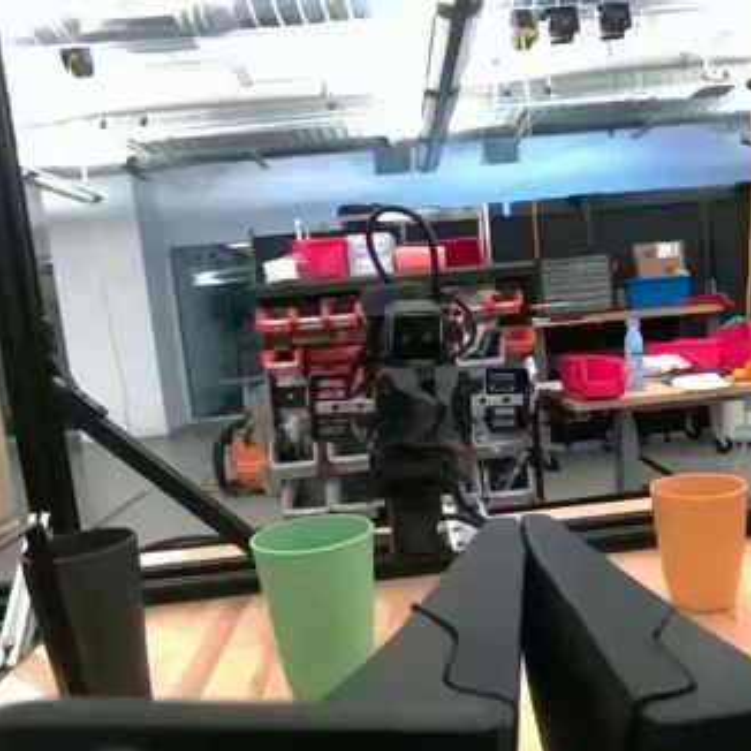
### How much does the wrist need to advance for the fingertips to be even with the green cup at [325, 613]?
0.322m in the pointing direction.

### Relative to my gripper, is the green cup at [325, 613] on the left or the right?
Pretty sure it's left.

